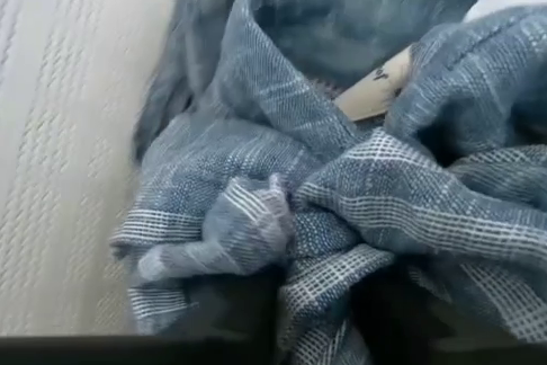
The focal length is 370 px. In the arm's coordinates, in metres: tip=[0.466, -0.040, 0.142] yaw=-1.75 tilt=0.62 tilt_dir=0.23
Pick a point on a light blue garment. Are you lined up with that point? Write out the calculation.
Light blue garment: at (313, 288)
Spot straight below the gripper: (313, 260)
Gap right in the image ≈ 0.005 m
Gap up in the image ≈ -0.007 m
Image right, in the arm's axes = (cos(yaw), sin(yaw)) = (cos(-1.75), sin(-1.75)) = (-0.178, -0.984)
Image up, in the arm's axes = (-sin(yaw), cos(yaw)) = (0.984, -0.178)
Move = gap right · image right + gap up · image up = 0.005 · (-0.178, -0.984) + (-0.007) · (0.984, -0.178) = (-0.008, -0.004) m
Goal = tip + move = (0.466, -0.040) + (-0.008, -0.004) = (0.458, -0.044) m
Distance to move = √((-0.008)² + (-0.004)²) = 0.009 m
Lined up (within 0.02 m)? 0.009 < 0.02, so yes
